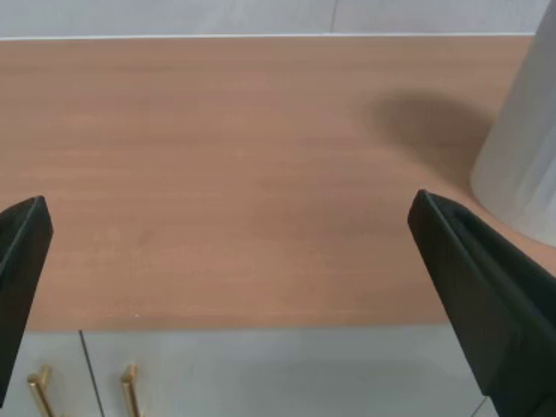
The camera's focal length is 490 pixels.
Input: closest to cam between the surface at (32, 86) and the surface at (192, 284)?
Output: The surface at (192, 284).
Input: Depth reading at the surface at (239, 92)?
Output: 66.6 cm.
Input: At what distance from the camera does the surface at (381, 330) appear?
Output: 40.7 cm.
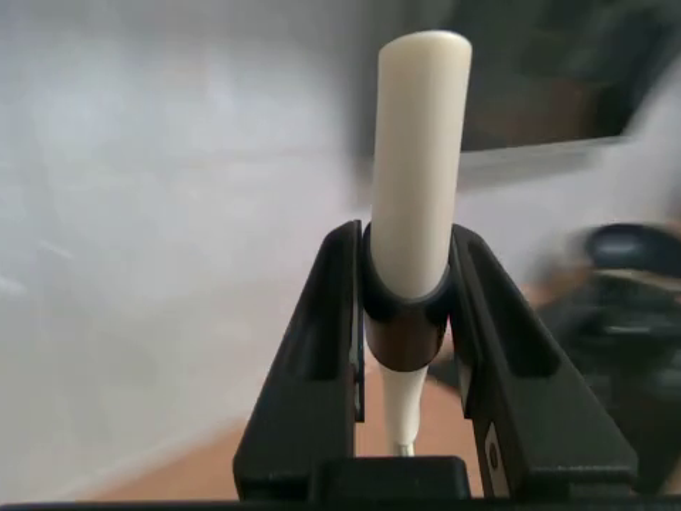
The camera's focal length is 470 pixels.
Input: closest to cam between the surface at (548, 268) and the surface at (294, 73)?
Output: The surface at (294, 73).
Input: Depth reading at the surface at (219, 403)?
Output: 69.4 cm.
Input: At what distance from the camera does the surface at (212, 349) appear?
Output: 66.4 cm.
